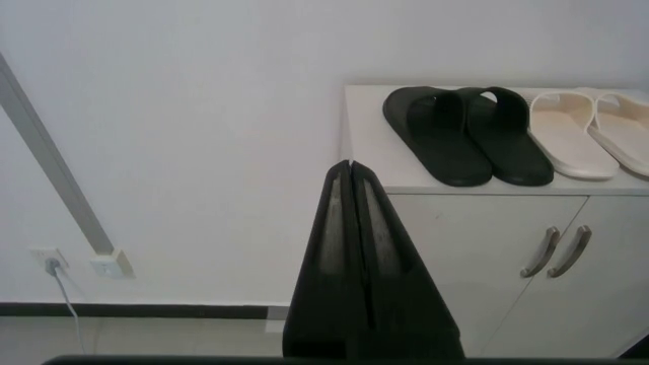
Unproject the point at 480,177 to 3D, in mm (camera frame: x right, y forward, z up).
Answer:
(139, 284, 10)

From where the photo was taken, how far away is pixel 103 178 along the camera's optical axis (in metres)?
0.561

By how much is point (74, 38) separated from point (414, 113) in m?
0.445

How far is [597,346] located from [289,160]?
1.833 ft

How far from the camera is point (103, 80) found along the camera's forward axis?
1.494 ft

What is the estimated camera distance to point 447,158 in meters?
0.300

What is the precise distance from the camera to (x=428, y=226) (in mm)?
310

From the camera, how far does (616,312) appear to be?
427mm

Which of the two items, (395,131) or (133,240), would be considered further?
(133,240)

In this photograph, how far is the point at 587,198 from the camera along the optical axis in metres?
0.300

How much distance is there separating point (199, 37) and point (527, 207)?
0.435m

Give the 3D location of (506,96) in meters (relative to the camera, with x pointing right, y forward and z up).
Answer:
(0.201, 0.349, 0.100)

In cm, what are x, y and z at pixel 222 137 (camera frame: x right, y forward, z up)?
(-15.6, 51.8, 8.1)

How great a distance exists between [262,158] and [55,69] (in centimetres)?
30.9

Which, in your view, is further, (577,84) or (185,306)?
(185,306)

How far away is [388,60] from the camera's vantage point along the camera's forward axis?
17.94 inches

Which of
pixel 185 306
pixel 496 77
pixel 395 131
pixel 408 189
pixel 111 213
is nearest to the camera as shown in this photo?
pixel 408 189

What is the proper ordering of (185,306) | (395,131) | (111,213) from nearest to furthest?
(395,131)
(111,213)
(185,306)

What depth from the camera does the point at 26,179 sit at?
1.827 feet

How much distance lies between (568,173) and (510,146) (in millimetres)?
57

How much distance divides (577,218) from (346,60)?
332 millimetres

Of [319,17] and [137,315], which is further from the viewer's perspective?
[137,315]

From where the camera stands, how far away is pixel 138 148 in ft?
1.720
